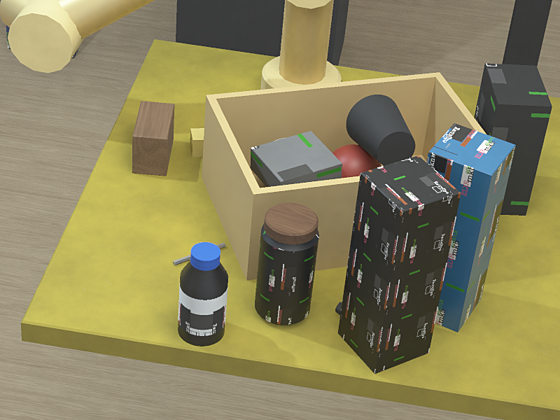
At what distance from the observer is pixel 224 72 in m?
1.800

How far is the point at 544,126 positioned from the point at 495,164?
23.9cm

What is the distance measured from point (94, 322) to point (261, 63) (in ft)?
1.918

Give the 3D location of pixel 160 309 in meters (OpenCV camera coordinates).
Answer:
(-0.129, 0.108, 1.397)

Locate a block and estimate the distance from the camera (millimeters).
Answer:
(152, 138), 1559 millimeters

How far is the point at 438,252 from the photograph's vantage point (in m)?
1.282

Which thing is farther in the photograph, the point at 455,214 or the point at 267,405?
the point at 267,405

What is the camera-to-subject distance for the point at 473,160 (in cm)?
129.5

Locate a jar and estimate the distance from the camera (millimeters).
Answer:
[286, 263], 1333 millimeters

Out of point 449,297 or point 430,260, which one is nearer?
point 430,260

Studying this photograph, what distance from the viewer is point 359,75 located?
1.821 m

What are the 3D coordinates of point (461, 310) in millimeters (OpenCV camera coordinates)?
(194, 107, 1385)

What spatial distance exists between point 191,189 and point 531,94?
0.421 metres

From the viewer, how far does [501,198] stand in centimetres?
135.6

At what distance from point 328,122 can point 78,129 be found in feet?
5.690

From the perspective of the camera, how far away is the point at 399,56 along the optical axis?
3.644 meters

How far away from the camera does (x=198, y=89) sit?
69.27 inches

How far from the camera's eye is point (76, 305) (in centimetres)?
139.2

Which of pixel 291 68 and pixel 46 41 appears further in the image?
pixel 291 68
